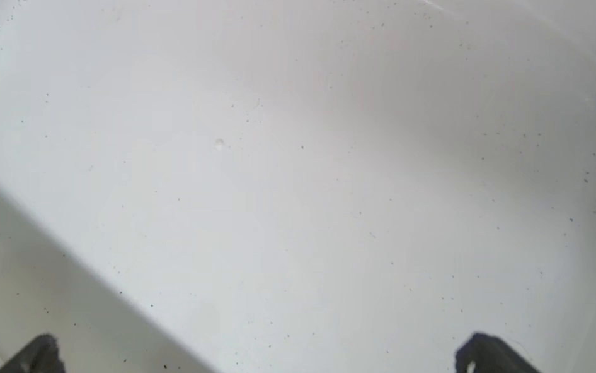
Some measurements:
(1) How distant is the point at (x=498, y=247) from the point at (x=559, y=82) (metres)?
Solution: ~0.10 meters.
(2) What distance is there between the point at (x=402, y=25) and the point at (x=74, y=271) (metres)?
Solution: ~0.26 meters.
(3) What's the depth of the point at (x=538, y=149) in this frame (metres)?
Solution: ~0.25 meters.
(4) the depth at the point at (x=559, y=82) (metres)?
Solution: ~0.25 meters.
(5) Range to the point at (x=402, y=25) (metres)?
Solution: ~0.27 meters.
